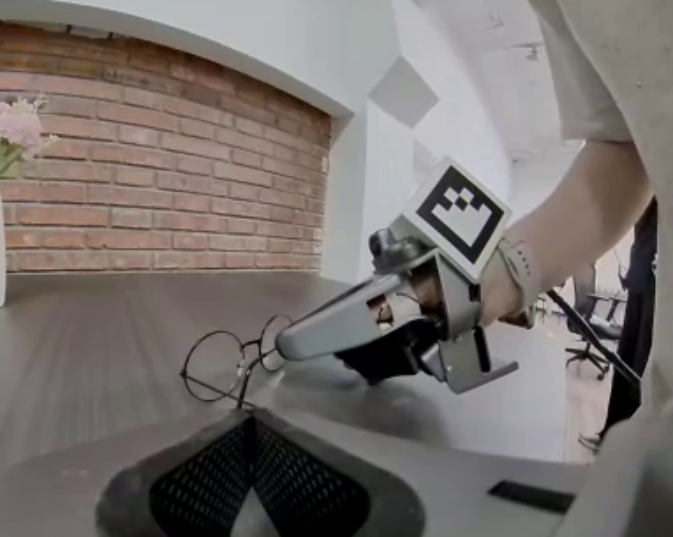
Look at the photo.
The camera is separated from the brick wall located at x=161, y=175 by 0.622 metres.
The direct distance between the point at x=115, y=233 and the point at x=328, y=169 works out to 0.908 metres.
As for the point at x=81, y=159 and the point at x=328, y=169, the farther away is the point at x=328, y=169.
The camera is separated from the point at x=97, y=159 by 0.473 metres.
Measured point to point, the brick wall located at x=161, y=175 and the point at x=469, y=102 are 2.545 metres apart.
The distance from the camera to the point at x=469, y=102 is 2.128 metres.
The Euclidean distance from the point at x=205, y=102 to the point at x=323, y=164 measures 0.576 metres.
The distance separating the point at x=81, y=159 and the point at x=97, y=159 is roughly 0.043 metres.
